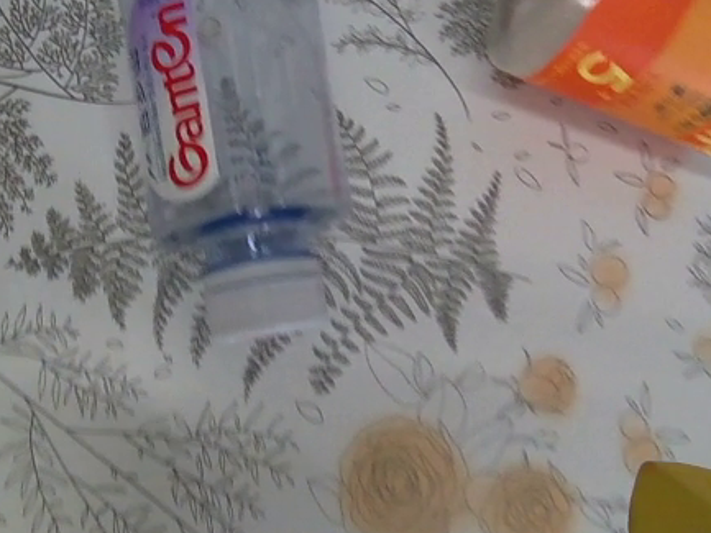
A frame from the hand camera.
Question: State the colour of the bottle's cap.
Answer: The bottle's cap is white.

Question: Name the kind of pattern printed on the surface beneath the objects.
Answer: Ferns, leaves and flowers

Question: Determine whether the point seen at (674,20) is within 23 cm of the end-effector fingertips. True or false?
Answer: True

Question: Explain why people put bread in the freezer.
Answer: Freezing bread slows staling and mould, so it keeps for longer.

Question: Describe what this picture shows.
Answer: A clear plastic bottle lies on a decorated surface, with part of an orange and silver container at the top right and a yellowish object at the bottom right corner.

